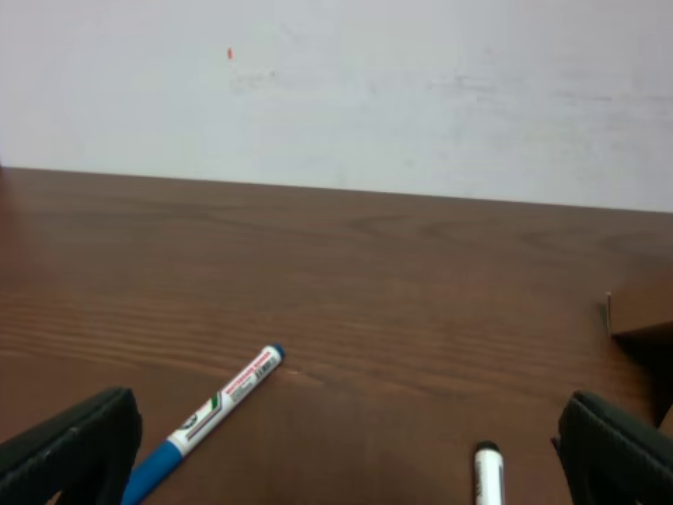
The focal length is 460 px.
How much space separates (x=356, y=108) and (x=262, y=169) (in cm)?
15.4

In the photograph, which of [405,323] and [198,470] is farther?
[405,323]

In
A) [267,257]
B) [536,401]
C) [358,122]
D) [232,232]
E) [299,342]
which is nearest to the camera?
[536,401]

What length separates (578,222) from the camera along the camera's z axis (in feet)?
1.834

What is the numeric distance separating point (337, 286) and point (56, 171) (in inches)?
19.46

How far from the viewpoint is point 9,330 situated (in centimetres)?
37.0

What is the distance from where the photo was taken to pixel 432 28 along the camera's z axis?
51.2cm

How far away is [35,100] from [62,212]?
0.610 ft

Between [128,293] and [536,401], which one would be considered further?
[128,293]

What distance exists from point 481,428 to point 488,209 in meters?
0.349

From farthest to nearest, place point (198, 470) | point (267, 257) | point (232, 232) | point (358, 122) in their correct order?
point (358, 122), point (232, 232), point (267, 257), point (198, 470)

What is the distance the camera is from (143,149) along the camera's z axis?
636 mm

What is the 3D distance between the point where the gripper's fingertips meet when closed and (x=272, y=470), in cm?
20.0

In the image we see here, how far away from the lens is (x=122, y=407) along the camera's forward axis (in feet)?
0.303

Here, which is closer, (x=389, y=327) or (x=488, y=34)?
(x=389, y=327)

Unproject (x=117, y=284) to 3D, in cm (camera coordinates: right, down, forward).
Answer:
(-20.5, 3.0, 43.0)

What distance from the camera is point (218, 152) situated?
62.4 centimetres

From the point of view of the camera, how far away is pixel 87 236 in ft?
1.660

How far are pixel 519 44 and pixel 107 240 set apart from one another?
50.7 centimetres

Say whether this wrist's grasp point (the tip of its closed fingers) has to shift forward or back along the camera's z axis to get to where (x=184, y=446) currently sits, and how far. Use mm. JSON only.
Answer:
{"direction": "forward", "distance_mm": 172}

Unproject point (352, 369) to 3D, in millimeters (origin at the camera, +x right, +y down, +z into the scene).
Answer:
(12, 87, 339)

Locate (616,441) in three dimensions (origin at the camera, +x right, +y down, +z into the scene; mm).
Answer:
(47, 31, 74)

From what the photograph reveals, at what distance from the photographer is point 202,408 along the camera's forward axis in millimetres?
286

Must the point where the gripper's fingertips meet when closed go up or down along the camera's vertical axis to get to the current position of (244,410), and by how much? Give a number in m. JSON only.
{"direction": "down", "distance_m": 0.072}

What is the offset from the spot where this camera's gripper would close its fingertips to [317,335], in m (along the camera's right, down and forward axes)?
(-0.016, 0.034, 0.276)

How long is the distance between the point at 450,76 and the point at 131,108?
0.415m

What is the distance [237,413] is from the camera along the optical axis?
30.2cm
